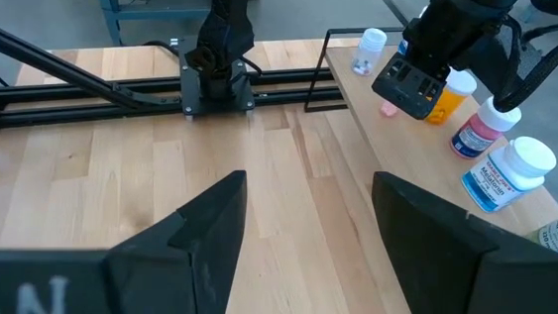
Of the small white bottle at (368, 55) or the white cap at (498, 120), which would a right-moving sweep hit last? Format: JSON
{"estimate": "the white cap"}
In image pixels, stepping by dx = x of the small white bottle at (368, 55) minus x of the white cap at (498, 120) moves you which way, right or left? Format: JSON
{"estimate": "left"}
